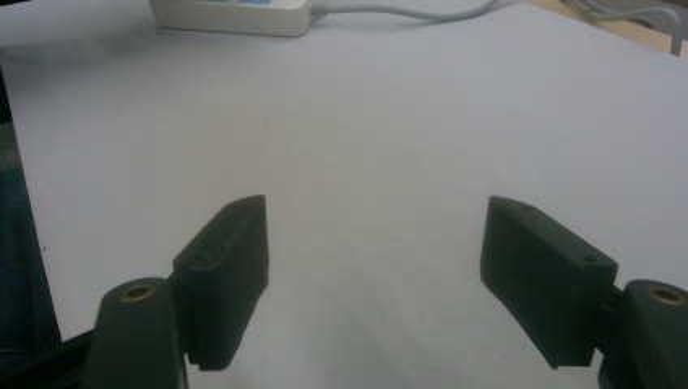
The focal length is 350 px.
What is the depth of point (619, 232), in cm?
20.1
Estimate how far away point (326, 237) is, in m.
0.200
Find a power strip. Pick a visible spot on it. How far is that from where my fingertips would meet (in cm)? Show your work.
Where the fingertips would meet: at (371, 214), depth ≈ 11.2 cm
Power strip: at (279, 18), depth ≈ 34.2 cm
Ahead = object depth - fingertip depth = 34.2 - 11.2 = 23.0 cm
Right of the fingertips ≈ -7.1 cm
Down from the fingertips ≈ -17.8 cm
Distance = √(ahead² + right² + down²) = √(23.0² + (-7.1)² + (-17.8)²) = 29.9 cm
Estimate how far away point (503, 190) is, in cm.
22.1
